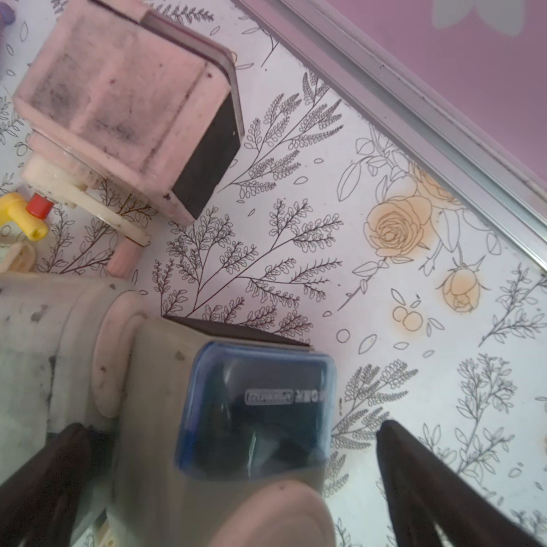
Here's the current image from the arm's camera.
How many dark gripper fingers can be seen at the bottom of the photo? Two
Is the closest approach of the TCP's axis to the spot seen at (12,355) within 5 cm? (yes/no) no
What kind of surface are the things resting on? They are on a white surface printed with line-drawn leaves and orange flowers.
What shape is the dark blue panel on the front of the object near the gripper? A rounded rectangle
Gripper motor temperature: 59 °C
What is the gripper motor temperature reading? 59 °C
